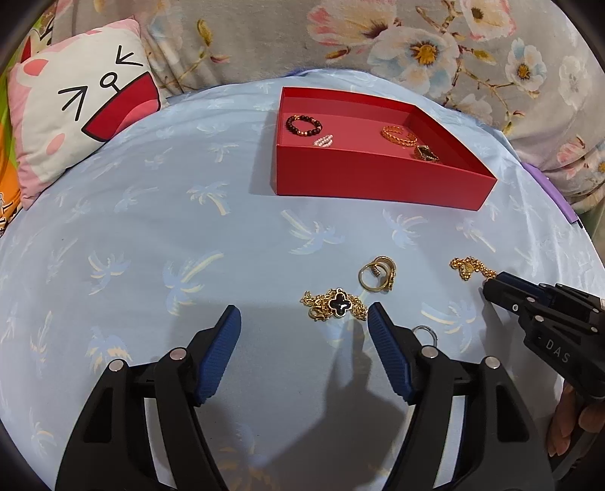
Query: What's the distance to pixel (298, 281) from the camera position?
A) 145 mm
B) 311 mm
Result: A) 145 mm
Query: What's the distance from my viewpoint to pixel (417, 114)?
A) 541 mm
B) 122 mm
C) 200 mm
D) 329 mm
Result: D) 329 mm
Query: Between pixel (339, 203) and pixel (280, 281), which is at greater depth?
A) pixel (280, 281)
B) pixel (339, 203)
Result: B) pixel (339, 203)
Query: What is the depth value of pixel (129, 106)?
A) 281 mm
B) 193 mm
Result: A) 281 mm
Query: Which one is less deep in the scene, pixel (348, 199) or pixel (225, 239)?
A) pixel (225, 239)
B) pixel (348, 199)
Result: A) pixel (225, 239)
